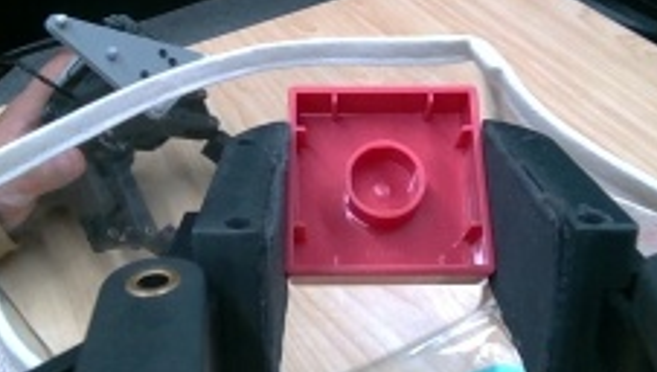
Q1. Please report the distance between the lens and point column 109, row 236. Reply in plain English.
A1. About 34.6 cm from the camera.

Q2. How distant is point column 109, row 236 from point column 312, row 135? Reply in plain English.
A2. About 26.0 cm, straight-line.

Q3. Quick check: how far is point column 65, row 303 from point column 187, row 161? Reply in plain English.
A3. Around 13.0 cm, point to point.

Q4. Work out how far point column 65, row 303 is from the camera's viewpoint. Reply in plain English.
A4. Somewhere near 38.2 cm.

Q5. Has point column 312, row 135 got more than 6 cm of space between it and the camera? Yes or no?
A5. Yes

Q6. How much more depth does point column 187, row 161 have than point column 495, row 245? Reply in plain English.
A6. Depth difference is 36.6 cm.

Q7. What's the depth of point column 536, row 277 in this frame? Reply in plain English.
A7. The camera is 8.1 cm from point column 536, row 277.

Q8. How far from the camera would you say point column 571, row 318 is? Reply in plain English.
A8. It's about 7.6 cm away.

